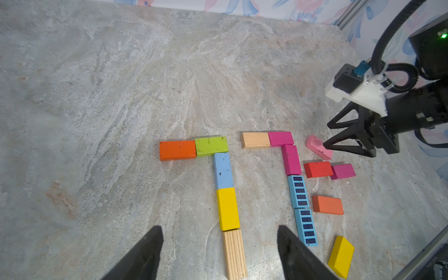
The range from the camera to the green block at 212,145 is 11 inches.
The in-plane displacement between the gripper axis and the yellow block at 341,256 amounts to 9 inches to the right and 8 inches down.
Measured at the fingertips, my distance to the orange block at 175,150 is 8 inches.
The approach-axis offset between the TCP and the striped blue block at 304,218 is 5 inches.
